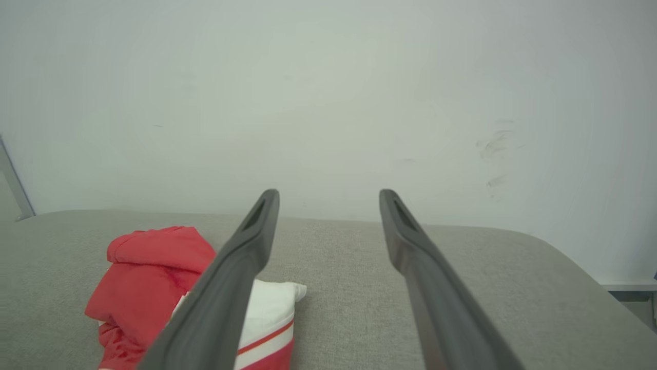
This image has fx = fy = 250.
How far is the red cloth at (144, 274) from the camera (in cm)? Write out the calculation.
Actual span ~ 16.0 cm
Edges: (99, 338), (179, 226)
Span in pixels = sqrt((179 - 99)**2 + (338 - 226)**2) = 138 px
Depth = focal length * actual span / span in pixels = 250 * 16.0 / 138 = 29.0 cm
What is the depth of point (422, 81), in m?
0.554
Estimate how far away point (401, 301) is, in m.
0.288
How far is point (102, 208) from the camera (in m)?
0.780
